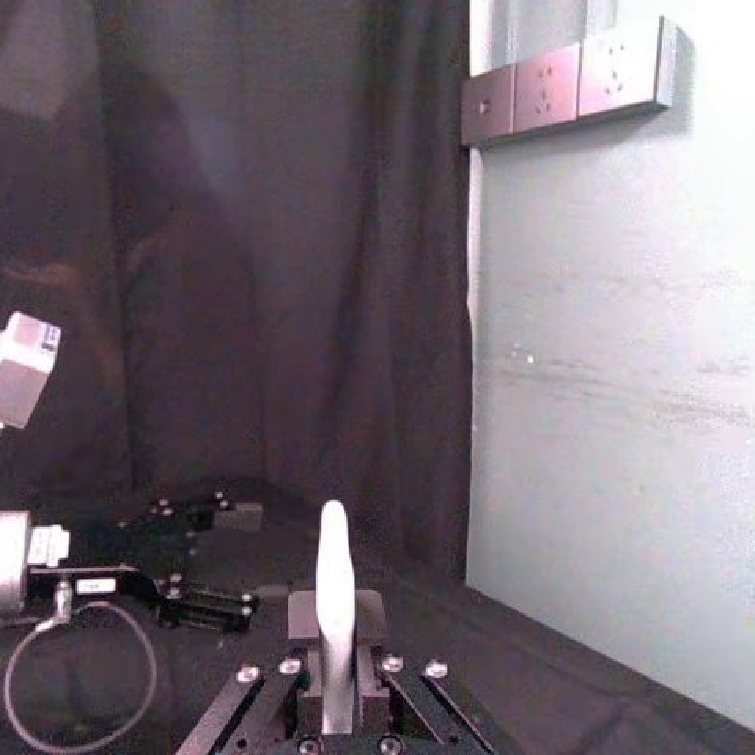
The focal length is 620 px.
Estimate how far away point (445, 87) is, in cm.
86.4
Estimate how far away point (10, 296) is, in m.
0.75
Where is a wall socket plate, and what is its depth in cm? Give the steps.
Pixel: (546, 101)
Edges: (545, 126), (548, 52)
Apparent size = sqrt((548 - 545)**2 + (126 - 52)**2) = 74 px
Actual size ~ 8.7 cm
Distance from the camera = focal length * actual size / apparent size = 620 * 8.7 / 74 = 72.9 cm
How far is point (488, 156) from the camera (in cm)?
88.1
